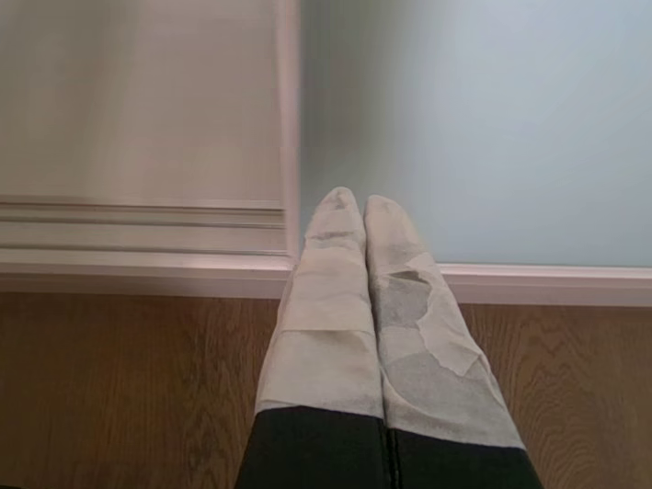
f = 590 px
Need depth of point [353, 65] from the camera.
Approx. 47.5cm.
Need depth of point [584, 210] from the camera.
Approx. 66.3cm.
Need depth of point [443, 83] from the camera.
Approx. 49.5cm.
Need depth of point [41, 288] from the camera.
Approx. 80.9cm.
